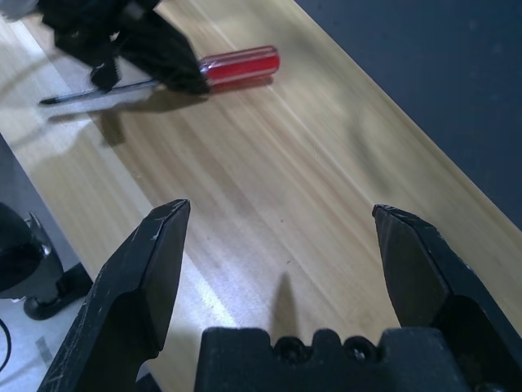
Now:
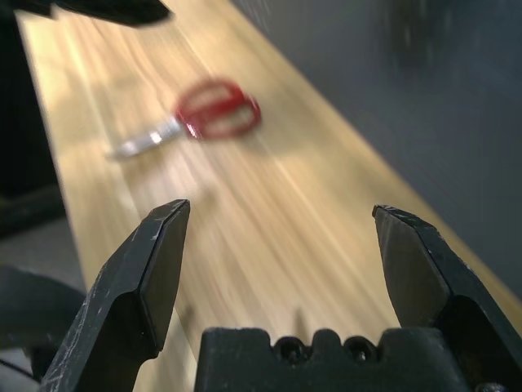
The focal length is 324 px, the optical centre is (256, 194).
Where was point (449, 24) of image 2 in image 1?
out of view
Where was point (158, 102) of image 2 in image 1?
out of view
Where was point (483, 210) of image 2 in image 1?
[406, 54]
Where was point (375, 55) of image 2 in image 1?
out of view
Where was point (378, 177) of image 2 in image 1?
[312, 39]
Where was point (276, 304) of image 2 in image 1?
[230, 153]
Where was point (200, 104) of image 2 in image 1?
out of view
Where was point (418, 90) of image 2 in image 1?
out of view
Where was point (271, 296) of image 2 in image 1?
[223, 147]
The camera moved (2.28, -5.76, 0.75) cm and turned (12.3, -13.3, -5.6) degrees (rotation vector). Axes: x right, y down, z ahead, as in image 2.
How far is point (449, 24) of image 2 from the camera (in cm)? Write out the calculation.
Match in image 1: out of view, so can't triangulate
Estimated depth ~ 21.5 cm
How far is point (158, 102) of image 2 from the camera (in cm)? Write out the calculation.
Match in image 1: out of view, so can't triangulate
Estimated depth ~ 36.1 cm
